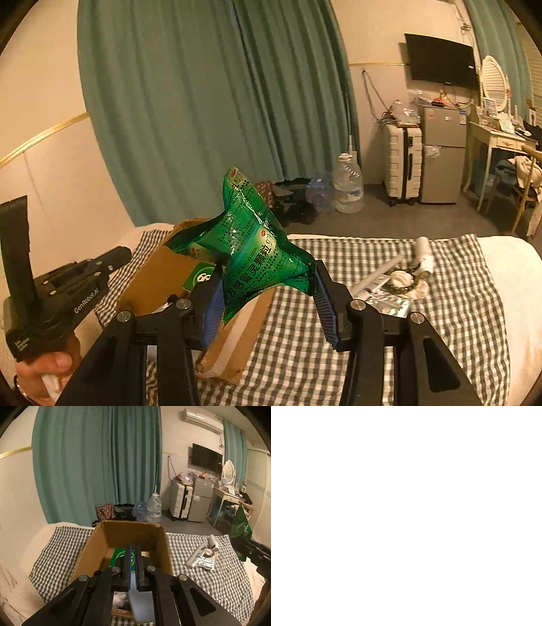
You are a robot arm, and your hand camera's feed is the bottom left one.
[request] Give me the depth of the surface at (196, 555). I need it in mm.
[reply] about 362 mm
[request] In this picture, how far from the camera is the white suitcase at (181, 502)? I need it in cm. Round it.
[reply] about 147 cm
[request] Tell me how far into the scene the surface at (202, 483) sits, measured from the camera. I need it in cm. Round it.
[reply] about 125 cm
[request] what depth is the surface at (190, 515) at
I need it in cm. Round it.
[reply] about 156 cm
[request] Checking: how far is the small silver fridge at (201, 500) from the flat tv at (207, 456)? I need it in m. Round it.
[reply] about 0.86 m
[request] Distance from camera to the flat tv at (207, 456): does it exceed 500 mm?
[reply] yes
